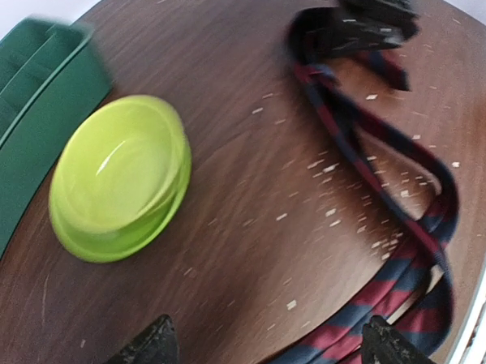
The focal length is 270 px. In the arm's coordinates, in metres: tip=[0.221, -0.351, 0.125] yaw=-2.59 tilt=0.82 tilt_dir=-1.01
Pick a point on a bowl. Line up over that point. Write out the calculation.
Bowl: at (117, 175)
Going straight down, the gripper lands at: (271, 314)
Error right in the picture ≈ -0.139 m
Error up in the picture ≈ 0.111 m
Picture right, in the arm's axes = (cos(yaw), sin(yaw)) = (cos(-2.59), sin(-2.59)) = (-0.852, -0.524)
Picture up, in the arm's axes = (-sin(yaw), cos(yaw)) = (0.524, -0.852)
Move = error right × picture right + error up × picture up = -0.139 × (-0.852, -0.524) + 0.111 × (0.524, -0.852) = (0.177, -0.022) m
Goal = tip + move = (0.221, -0.351) + (0.177, -0.022) = (0.398, -0.373) m
Distance to move = √(0.177² + (-0.022)²) = 0.178 m
Lined up to begin with (within 0.02 m)? 0.178 ≥ 0.02, so no
